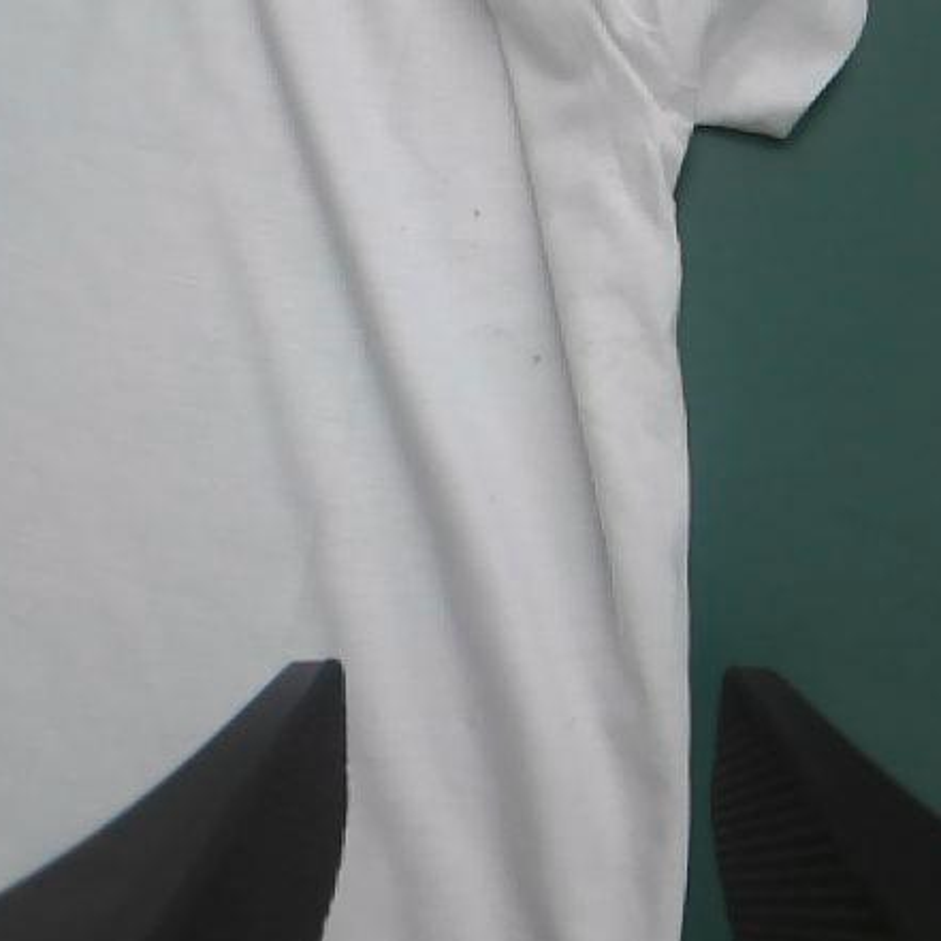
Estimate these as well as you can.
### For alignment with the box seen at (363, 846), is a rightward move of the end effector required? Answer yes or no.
No box visible

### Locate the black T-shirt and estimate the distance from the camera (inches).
Not found

